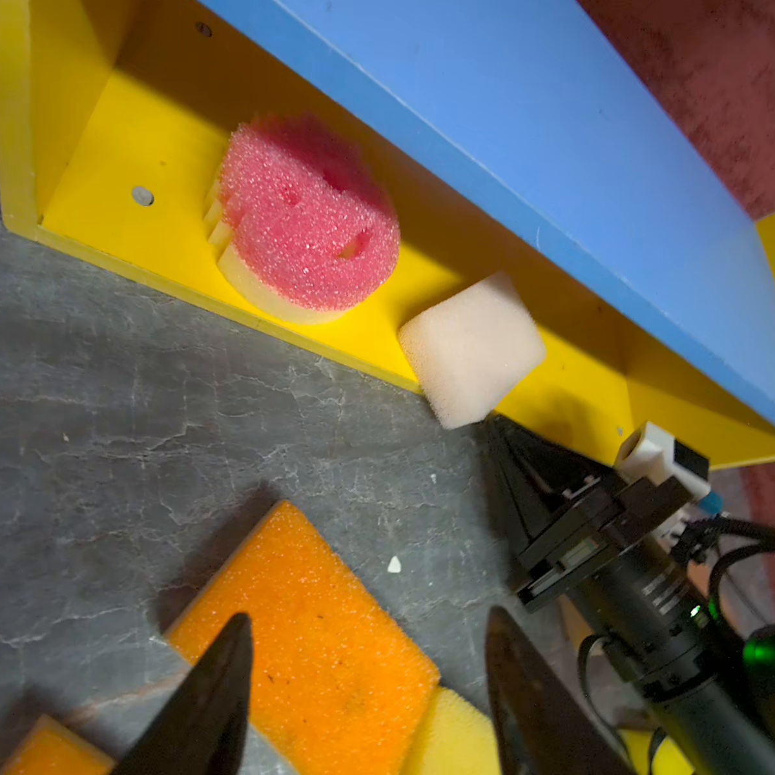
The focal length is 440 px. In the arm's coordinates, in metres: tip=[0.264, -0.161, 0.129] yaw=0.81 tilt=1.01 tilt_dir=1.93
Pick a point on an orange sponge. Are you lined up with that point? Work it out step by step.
Orange sponge: pixel (319, 636)
Going straight down, the gripper lands at: (215, 613)
Gap right in the picture ≈ 0.045 m
Gap up in the picture ≈ -0.010 m
Picture right, in the arm's axes = (cos(yaw), sin(yaw)) = (cos(0.81), sin(0.81)) = (0.689, 0.724)
Picture up, in the arm's axes = (-sin(yaw), cos(yaw)) = (-0.724, 0.689)
Move = gap right × picture right + gap up × picture up = 0.045 × (0.689, 0.724) + (-0.010) × (-0.724, 0.689) = (0.038, 0.026) m
Goal = tip + move = (0.264, -0.161) + (0.038, 0.026) = (0.302, -0.135) m
Distance to move = √(0.038² + 0.026²) = 0.046 m
Lined up (within 0.02 m)? 0.046 ≥ 0.02, so no
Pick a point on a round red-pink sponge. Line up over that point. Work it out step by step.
Round red-pink sponge: pixel (309, 216)
Going straight down, the gripper lands at: (215, 613)
Gap right in the picture ≈ 0.014 m
Gap up in the picture ≈ 0.168 m
Picture right, in the arm's axes = (cos(yaw), sin(yaw)) = (cos(0.81), sin(0.81)) = (0.689, 0.724)
Picture up, in the arm's axes = (-sin(yaw), cos(yaw)) = (-0.724, 0.689)
Move = gap right × picture right + gap up × picture up = 0.014 × (0.689, 0.724) + 0.168 × (-0.724, 0.689) = (-0.112, 0.126) m
Goal = tip + move = (0.264, -0.161) + (-0.112, 0.126) = (0.152, -0.035) m
Distance to move = √((-0.112)² + 0.126²) = 0.169 m
Lined up already (within 0.02 m)? 0.169 ≥ 0.02, so no
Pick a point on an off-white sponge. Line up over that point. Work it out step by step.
Off-white sponge: pixel (473, 349)
Going straight down, the gripper lands at: (215, 613)
Gap right in the picture ≈ 0.138 m
Gap up in the picture ≈ 0.138 m
Picture right, in the arm's axes = (cos(yaw), sin(yaw)) = (cos(0.81), sin(0.81)) = (0.689, 0.724)
Picture up, in the arm's axes = (-sin(yaw), cos(yaw)) = (-0.724, 0.689)
Move = gap right × picture right + gap up × picture up = 0.138 × (0.689, 0.724) + 0.138 × (-0.724, 0.689) = (-0.005, 0.195) m
Goal = tip + move = (0.264, -0.161) + (-0.005, 0.195) = (0.259, 0.034) m
Distance to move = √((-0.005)² + 0.195²) = 0.195 m
Lined up already (within 0.02 m)? 0.195 ≥ 0.02, so no
